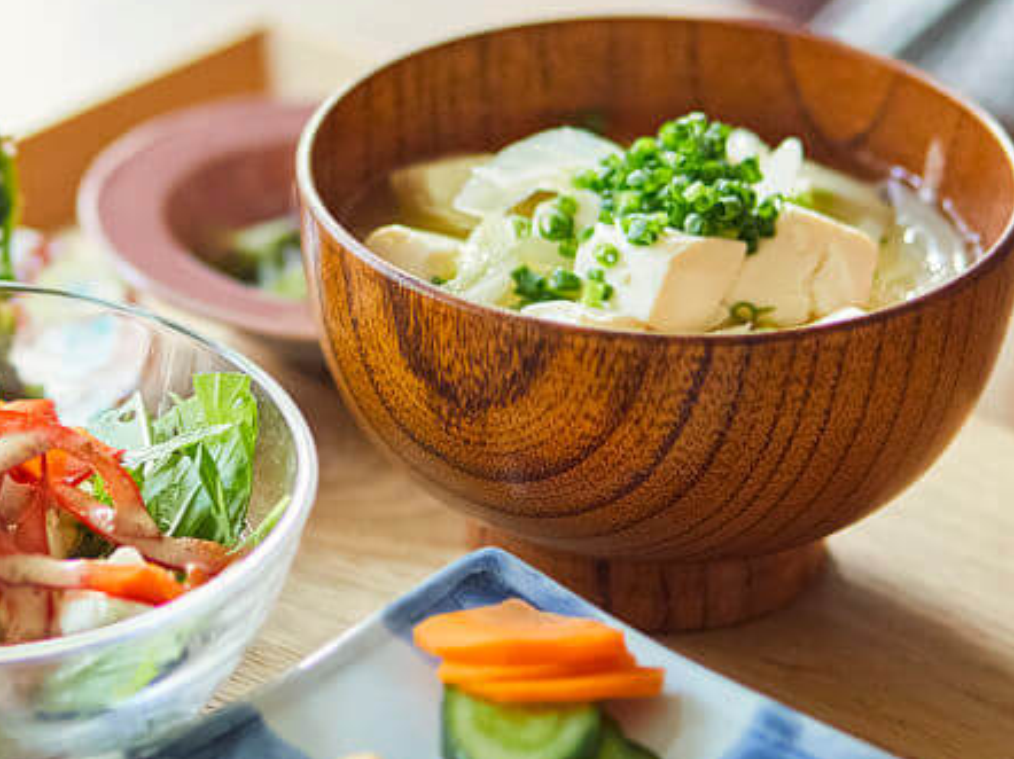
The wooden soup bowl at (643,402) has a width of 115 mm.
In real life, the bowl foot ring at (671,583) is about 58 mm long.
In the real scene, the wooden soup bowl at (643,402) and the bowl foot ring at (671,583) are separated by 67 mm, point to point.
